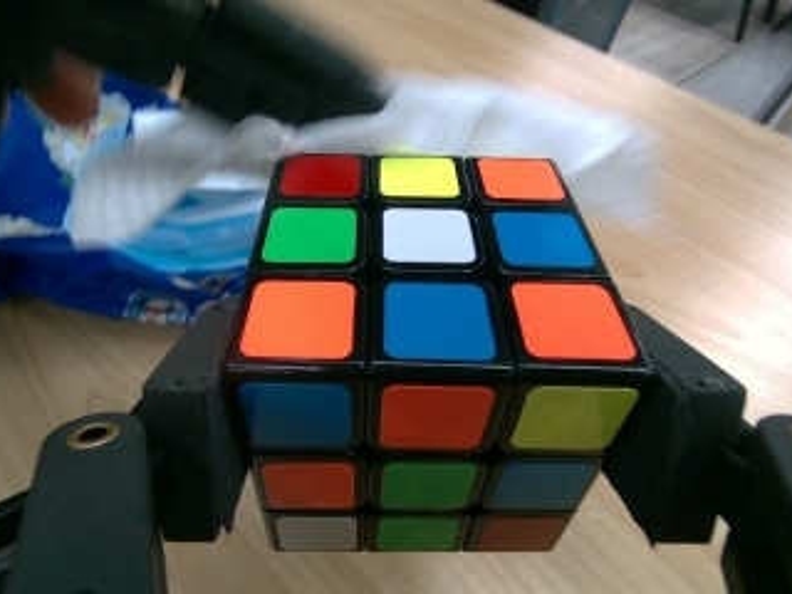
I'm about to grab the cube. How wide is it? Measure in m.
0.050
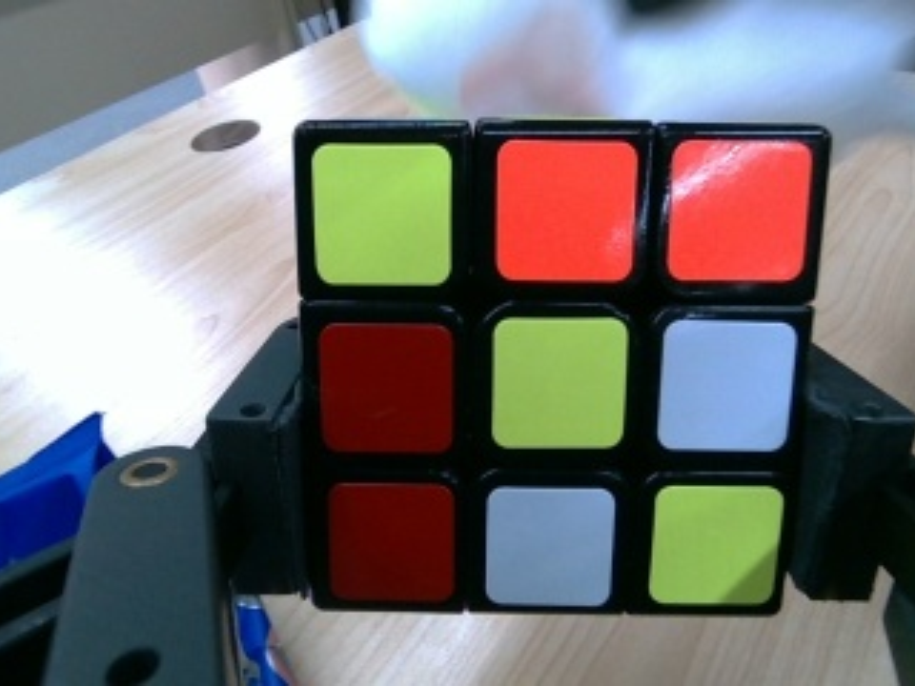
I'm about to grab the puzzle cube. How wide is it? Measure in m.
0.063
